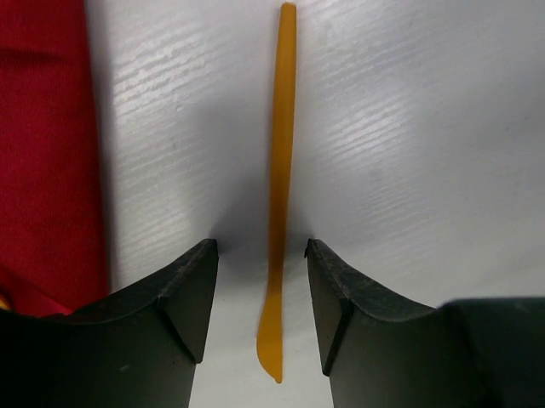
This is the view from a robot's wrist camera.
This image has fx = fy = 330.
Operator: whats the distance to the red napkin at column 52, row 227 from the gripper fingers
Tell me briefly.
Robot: About 8.2 centimetres straight-line.
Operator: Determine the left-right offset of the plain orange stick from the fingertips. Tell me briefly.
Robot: About 0.3 centimetres to the right, I think.
